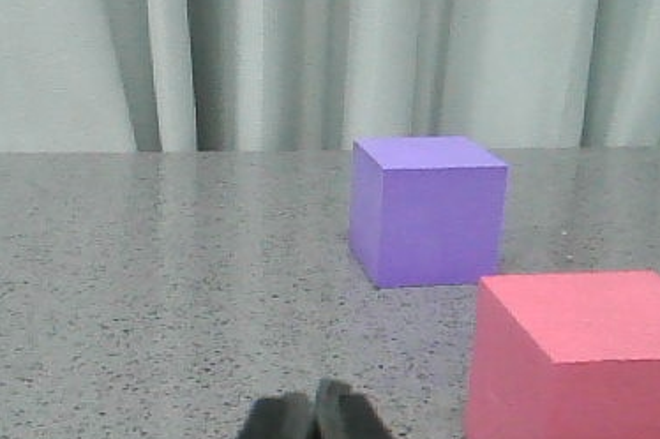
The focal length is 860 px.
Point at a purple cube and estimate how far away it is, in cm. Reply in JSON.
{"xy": [429, 208], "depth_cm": 40.2}
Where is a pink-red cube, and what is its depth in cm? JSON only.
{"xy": [611, 399], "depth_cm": 22.9}
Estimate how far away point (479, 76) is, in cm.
68.0
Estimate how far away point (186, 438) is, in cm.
28.9
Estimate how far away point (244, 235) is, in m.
0.480
